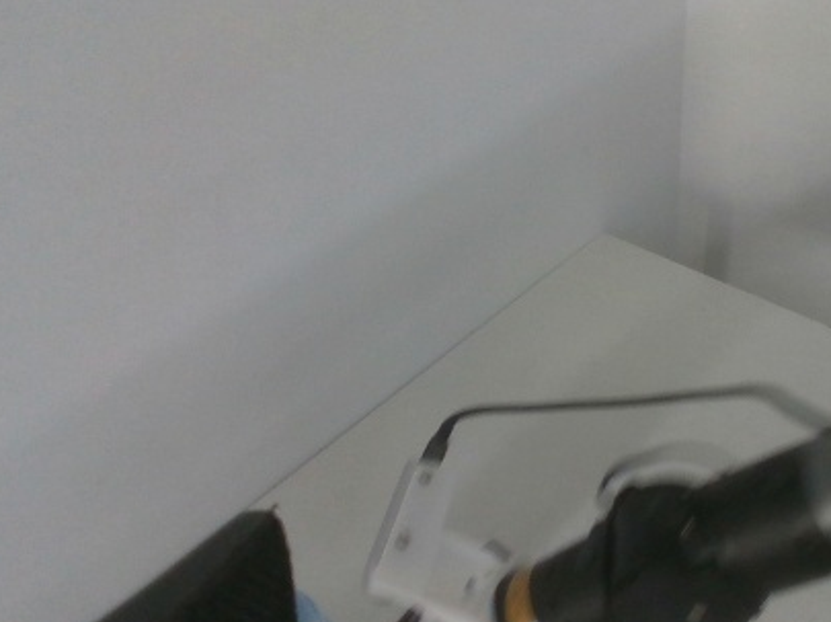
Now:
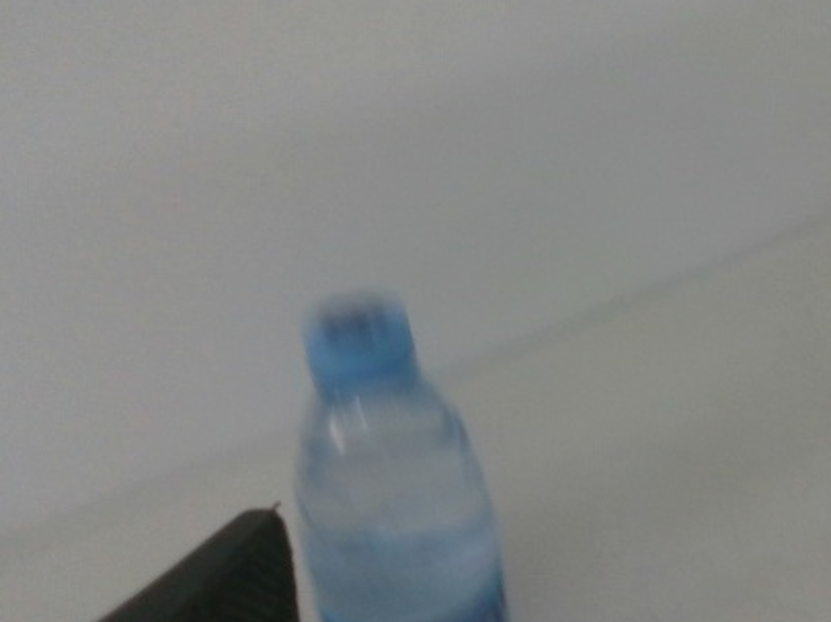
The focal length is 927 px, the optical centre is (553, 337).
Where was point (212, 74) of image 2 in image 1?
[86, 372]
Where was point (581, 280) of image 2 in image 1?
[365, 394]
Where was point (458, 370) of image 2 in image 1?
[286, 483]
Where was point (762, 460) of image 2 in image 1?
[505, 527]
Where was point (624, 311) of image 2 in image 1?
[400, 406]
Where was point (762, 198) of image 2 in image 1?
[488, 295]
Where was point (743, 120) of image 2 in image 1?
[465, 253]
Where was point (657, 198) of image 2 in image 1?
[411, 324]
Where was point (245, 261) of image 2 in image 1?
[124, 473]
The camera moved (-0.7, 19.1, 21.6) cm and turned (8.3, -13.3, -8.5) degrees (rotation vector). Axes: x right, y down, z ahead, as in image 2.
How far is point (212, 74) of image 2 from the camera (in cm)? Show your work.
Same point in image 1: (86, 372)
Lens distortion: small
Without the rotation = (86, 372) rotated by (-8.3, 13.3, 8.5) degrees = (318, 450)
Parallax in y = 450 − 74 = 376 px
Pixels from centre = 450 − 337 = 113 px
Depth = (focal length × move down − pixels from centre × move ahead) / parallax = (927 × 19.1 − 113 × 21.6) / 376 = (17705.7 − 2440.8) / 376 = 15264.9 / 376 = 40.6 cm
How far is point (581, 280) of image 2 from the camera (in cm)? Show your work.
Same point in image 1: (365, 394)
Lens distortion: small
Without the rotation = (365, 394) rotated by (-8.3, 13.3, 8.5) degrees = (565, 516)
Parallax in y = 516 − 280 = 236 px
Pixels from centre = 516 − 337 = 179 px
Depth = (focal length × move down − pixels from centre × move ahead) / parallax = (927 × 19.1 − 179 × 21.6) / 236 = (17705.7 − 3866.4) / 236 = 13839.3 / 236 = 58.6 cm
